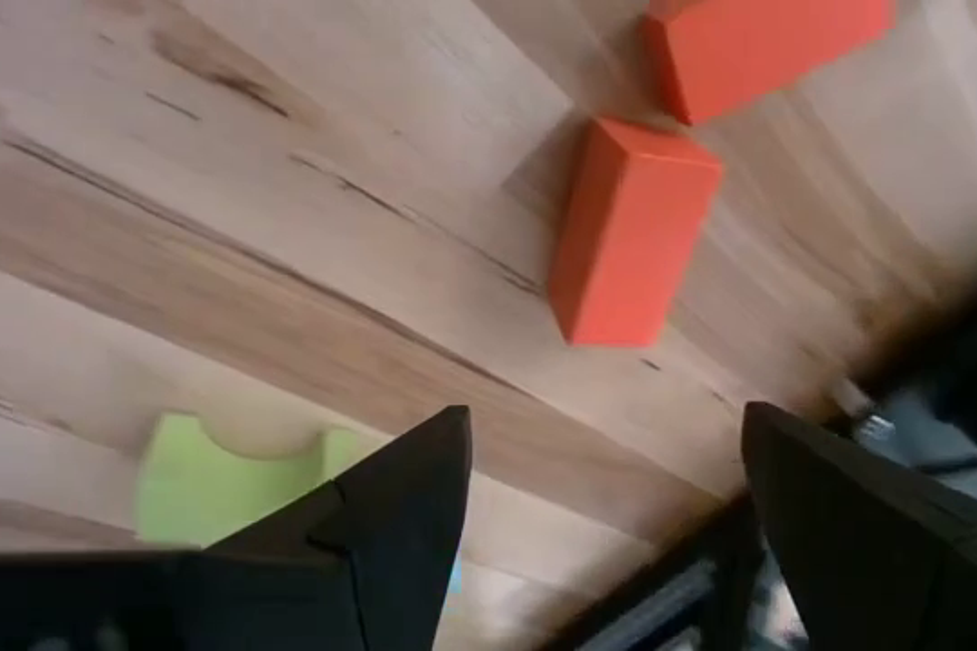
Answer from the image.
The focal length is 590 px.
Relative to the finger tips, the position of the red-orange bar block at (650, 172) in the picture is higher.
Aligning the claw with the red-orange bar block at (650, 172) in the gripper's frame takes 1.2 centimeters right and 4.0 centimeters up.
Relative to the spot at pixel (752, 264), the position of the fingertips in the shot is lower.
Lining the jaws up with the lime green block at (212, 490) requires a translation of 12.4 centimeters left and 6.1 centimeters down.
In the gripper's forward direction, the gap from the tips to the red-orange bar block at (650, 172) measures 5.7 centimeters.
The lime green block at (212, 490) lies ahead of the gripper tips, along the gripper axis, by 6.3 centimeters.
